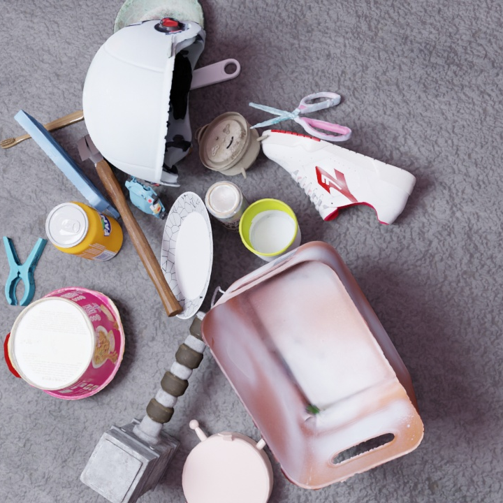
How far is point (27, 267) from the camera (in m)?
1.073
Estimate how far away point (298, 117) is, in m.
0.956
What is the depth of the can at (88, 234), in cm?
100.4
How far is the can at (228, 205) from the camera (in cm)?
95.6
